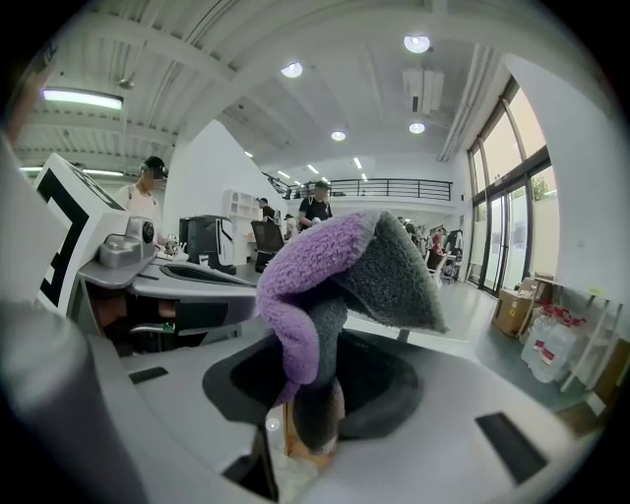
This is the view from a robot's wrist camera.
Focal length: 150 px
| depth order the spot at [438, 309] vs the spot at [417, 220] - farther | the spot at [417, 220] |
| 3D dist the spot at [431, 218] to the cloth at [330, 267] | 5.97 m |
